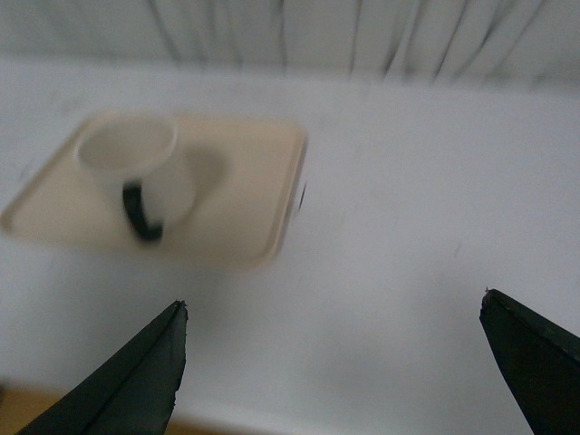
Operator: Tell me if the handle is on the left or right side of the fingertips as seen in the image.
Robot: left
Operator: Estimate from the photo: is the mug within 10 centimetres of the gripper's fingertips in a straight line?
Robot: No
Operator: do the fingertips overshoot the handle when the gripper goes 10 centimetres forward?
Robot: No
